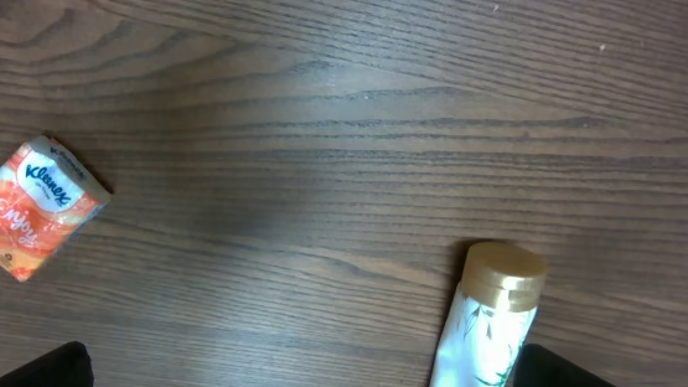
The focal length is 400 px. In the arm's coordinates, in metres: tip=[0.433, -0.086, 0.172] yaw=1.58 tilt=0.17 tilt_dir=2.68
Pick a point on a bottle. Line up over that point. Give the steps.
Bottle: pixel (497, 295)
Going straight down, the gripper lands at: (274, 195)
Offset right in the picture ≈ 0.139 m
Offset up in the picture ≈ -0.054 m
Picture right, in the arm's axes = (cos(yaw), sin(yaw)) = (cos(1.58), sin(1.58)) = (-0.009, 1.000)
Picture up, in the arm's axes = (-sin(yaw), cos(yaw)) = (-1.000, -0.009)
Move = offset right × picture right + offset up × picture up = 0.139 × (-0.009, 1.000) + (-0.054) × (-1.000, -0.009) = (0.053, 0.139) m
New position = tip + move = (0.433, -0.086) + (0.053, 0.139) = (0.486, 0.053) m
Distance to move = √(0.053² + 0.139²) = 0.149 m
Lined up to begin with (within 0.02 m)? 0.149 ≥ 0.02, so no
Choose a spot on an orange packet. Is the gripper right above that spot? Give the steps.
Orange packet: pixel (40, 197)
Going straight down, the gripper lands at: (274, 195)
Offset right in the picture ≈ -0.135 m
Offset up in the picture ≈ 0.005 m
Picture right, in the arm's axes = (cos(yaw), sin(yaw)) = (cos(1.58), sin(1.58)) = (-0.009, 1.000)
Picture up, in the arm's axes = (-sin(yaw), cos(yaw)) = (-1.000, -0.009)
Move = offset right × picture right + offset up × picture up = -0.135 × (-0.009, 1.000) + 0.005 × (-1.000, -0.009) = (-0.004, -0.135) m
New position = tip + move = (0.433, -0.086) + (-0.004, -0.135) = (0.429, -0.221) m
Distance to move = √((-0.004)² + (-0.135)²) = 0.135 m
Lined up (within 0.02 m)? 0.135 ≥ 0.02, so no
